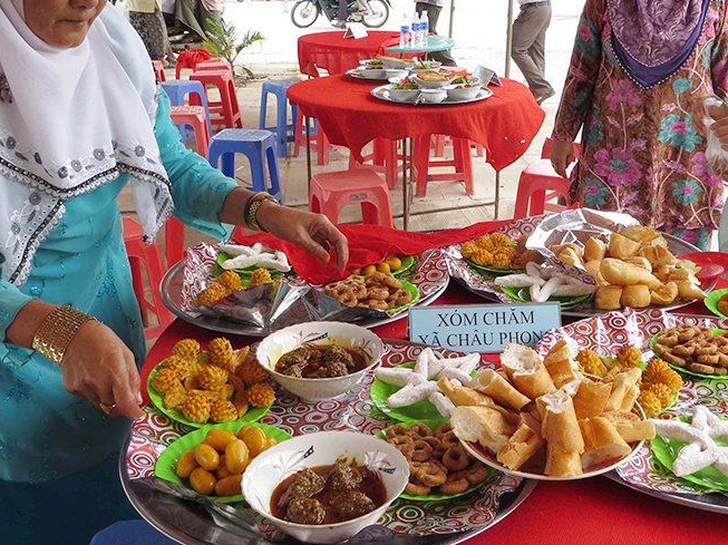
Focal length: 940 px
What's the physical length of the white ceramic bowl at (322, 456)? 18.2 cm
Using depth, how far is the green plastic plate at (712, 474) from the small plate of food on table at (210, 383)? 61.8 cm
